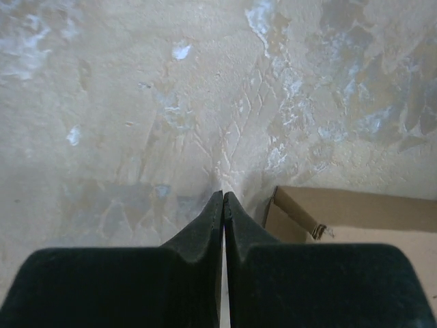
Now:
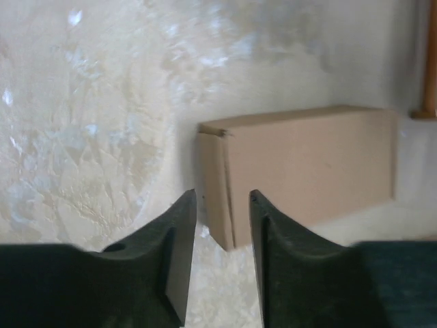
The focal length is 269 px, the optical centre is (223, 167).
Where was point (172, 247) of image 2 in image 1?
on the gripper
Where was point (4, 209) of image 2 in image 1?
hidden
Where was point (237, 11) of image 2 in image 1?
[380, 78]
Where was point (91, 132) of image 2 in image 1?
[161, 194]
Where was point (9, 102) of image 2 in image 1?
[74, 143]
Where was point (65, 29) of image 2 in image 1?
[165, 64]
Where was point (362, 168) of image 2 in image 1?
out of view
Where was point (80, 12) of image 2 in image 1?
[189, 46]
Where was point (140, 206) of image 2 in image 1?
hidden
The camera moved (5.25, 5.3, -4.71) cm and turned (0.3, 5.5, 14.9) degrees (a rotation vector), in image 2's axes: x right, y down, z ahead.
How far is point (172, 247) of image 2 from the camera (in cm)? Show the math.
Match in image 1: it moves with the camera, so can't triangulate
Estimated depth ≈ 8.2 cm
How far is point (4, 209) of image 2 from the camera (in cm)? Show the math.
Match in image 1: hidden, so can't triangulate
Estimated depth ≈ 18.6 cm
